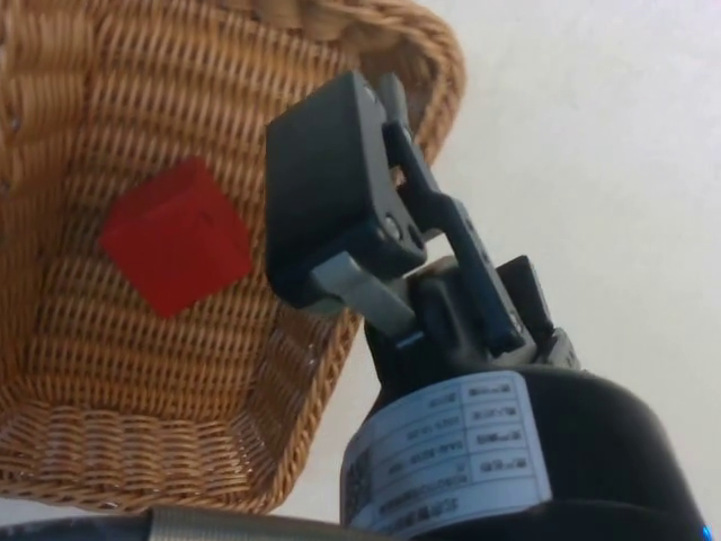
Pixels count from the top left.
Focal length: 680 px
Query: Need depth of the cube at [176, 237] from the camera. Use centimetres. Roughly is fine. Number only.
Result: 32
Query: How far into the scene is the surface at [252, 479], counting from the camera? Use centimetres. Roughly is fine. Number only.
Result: 41
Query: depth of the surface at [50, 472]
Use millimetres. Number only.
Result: 377
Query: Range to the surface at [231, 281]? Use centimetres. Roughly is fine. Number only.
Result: 34
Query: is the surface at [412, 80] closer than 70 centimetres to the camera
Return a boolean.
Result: True
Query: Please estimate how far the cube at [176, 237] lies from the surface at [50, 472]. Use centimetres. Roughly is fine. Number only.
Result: 16
